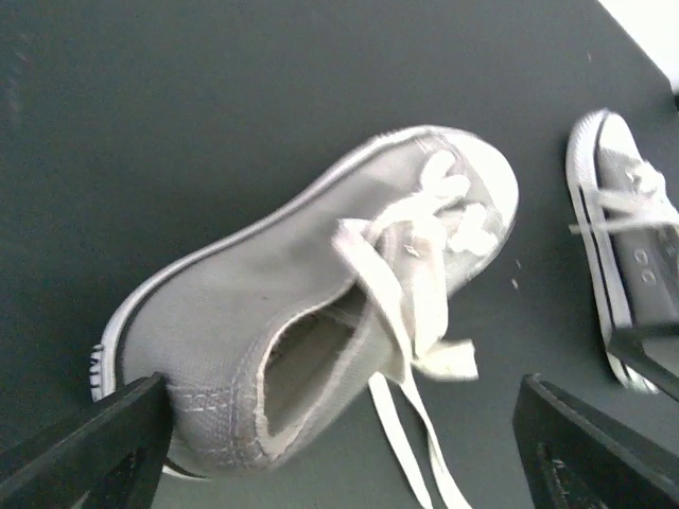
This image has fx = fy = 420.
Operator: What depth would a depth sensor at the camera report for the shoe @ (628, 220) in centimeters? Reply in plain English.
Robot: I'd estimate 33.0 cm.
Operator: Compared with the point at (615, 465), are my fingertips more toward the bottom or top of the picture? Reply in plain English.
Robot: The fingertips are nearer the top of the picture than the point at (615, 465).
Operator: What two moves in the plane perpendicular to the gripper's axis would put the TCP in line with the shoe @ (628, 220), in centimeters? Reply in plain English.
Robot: Move 22.6 cm to the right and 4.4 cm down.
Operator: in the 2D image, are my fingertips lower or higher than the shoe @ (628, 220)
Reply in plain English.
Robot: The fingertips are lower in the 2D image.
